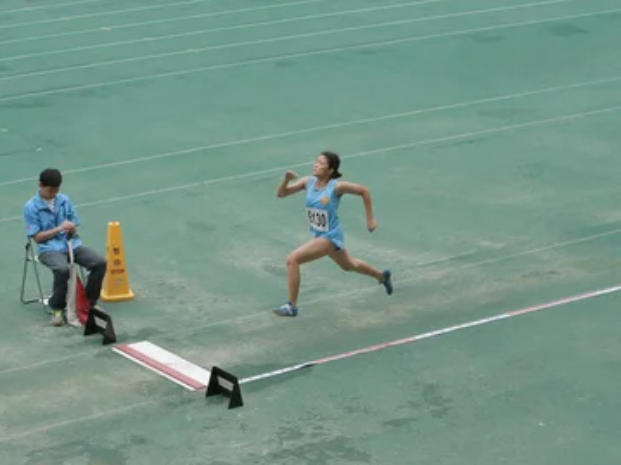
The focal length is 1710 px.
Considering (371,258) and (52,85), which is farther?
(52,85)

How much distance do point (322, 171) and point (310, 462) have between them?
3478 mm

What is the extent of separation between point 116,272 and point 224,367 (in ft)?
6.51

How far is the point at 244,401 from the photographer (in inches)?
499

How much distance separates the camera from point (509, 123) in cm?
2103

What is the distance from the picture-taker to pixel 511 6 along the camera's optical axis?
2869cm

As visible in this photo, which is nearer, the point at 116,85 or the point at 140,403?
the point at 140,403

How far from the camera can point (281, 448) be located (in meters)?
11.9

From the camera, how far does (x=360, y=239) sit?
1668 cm

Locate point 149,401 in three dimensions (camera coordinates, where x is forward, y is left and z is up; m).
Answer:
(12.74, 1.20, -1.26)

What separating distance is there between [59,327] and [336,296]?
8.07 feet

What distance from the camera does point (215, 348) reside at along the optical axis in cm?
1385

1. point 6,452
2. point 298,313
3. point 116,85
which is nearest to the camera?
point 6,452

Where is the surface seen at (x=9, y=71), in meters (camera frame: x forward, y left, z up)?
(24.53, 4.33, 2.31)

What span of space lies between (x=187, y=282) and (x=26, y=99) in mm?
8158

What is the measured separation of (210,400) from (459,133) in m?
8.63

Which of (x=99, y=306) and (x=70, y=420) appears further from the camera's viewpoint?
(x=99, y=306)

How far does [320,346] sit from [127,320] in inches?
70.6

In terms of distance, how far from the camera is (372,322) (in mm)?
14421

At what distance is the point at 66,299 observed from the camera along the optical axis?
1441 centimetres

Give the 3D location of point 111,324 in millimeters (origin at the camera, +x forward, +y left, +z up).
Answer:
(13930, 1621, -747)

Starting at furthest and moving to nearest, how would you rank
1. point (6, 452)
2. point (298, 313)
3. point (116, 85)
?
point (116, 85)
point (298, 313)
point (6, 452)

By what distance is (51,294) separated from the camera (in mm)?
15155
